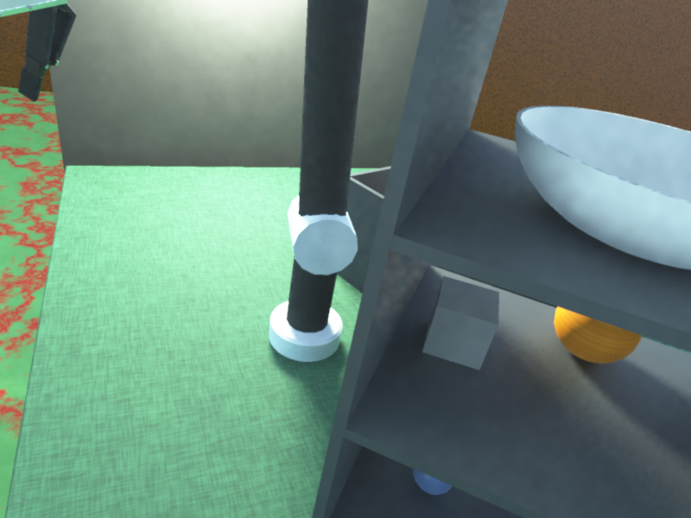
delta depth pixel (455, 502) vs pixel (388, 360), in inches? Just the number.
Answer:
3.0
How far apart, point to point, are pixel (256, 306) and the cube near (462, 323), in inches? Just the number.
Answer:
15.2
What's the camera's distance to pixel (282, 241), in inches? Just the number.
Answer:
35.3
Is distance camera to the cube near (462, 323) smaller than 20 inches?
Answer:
yes
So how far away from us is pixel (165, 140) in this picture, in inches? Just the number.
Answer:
43.5
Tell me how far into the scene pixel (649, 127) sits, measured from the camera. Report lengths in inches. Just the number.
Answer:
15.1
